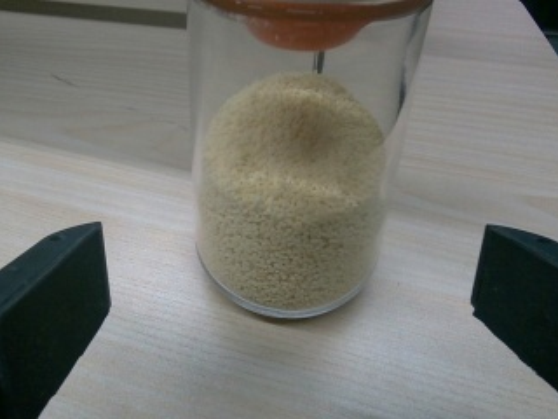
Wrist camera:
What distance separates the surface at [225, 269] from the camera (centimeters)? Answer in JSON.

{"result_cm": 7.3}

What's farther from the viewpoint: the surface at [487, 18] or the surface at [96, 102]? Answer in JSON.

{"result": "surface at [487, 18]"}

How far does the camera sit from the surface at [405, 327] (centimeters)? Answer in JSON.

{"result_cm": 7.9}

Pick the nearer of the surface at [426, 123] and the surface at [428, 196]. Answer in JSON.

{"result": "surface at [428, 196]"}

Depth of the surface at [326, 100] from the viewer (centimeters)? Answer in JSON.

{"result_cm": 5.1}

